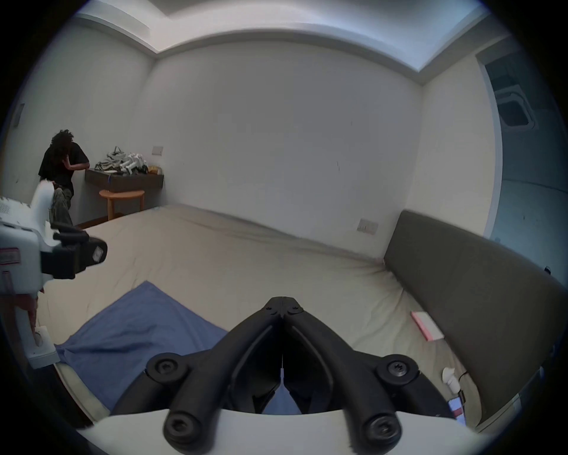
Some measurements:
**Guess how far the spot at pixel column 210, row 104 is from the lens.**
About 1184 millimeters from the camera.

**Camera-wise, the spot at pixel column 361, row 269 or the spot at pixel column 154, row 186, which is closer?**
the spot at pixel column 361, row 269

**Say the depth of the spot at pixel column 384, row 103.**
I'd say 1025 millimeters.

